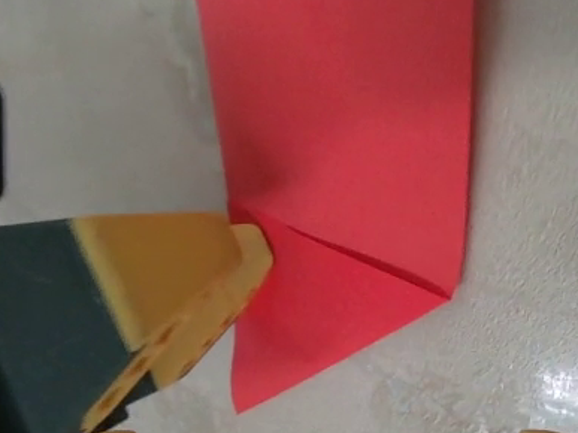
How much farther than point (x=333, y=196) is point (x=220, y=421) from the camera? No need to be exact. The depth gap between point (x=333, y=196) and the farther point (x=220, y=421) is 4 inches.
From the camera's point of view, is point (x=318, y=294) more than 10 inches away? no
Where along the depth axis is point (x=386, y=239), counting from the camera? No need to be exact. The distance between the lens and point (x=386, y=239) is 6 inches.
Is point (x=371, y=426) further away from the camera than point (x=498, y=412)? yes
